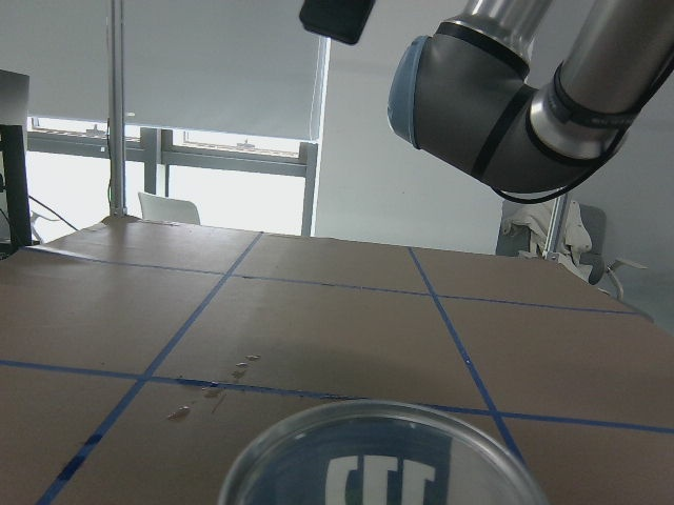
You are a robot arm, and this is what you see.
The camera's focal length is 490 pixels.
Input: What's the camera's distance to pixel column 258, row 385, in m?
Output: 0.563 m.
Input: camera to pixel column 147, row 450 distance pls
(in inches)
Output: 17.2 in.
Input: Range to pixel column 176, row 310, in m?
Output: 0.746 m.
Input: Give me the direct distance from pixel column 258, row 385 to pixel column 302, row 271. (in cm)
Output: 45.7 cm.
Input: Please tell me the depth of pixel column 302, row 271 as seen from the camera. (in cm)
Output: 100.5 cm.
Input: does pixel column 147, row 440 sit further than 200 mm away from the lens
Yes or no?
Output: Yes.
